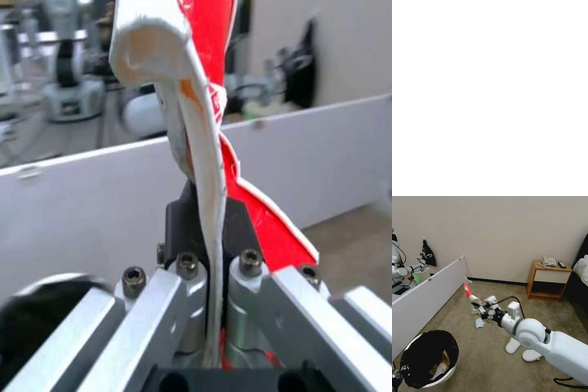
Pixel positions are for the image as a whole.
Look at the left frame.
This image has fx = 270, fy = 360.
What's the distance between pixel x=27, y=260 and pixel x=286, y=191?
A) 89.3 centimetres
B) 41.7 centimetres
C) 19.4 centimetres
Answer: A)
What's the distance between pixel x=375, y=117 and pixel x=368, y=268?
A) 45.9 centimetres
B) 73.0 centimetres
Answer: A)
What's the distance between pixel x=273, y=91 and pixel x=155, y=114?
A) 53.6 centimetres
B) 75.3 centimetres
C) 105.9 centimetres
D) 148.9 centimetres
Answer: A)
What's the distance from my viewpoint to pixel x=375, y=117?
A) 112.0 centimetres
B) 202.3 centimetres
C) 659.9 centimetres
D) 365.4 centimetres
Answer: A)
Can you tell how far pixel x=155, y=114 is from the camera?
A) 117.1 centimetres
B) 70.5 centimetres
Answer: A)
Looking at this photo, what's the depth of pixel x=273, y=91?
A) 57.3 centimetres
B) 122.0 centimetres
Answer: B)
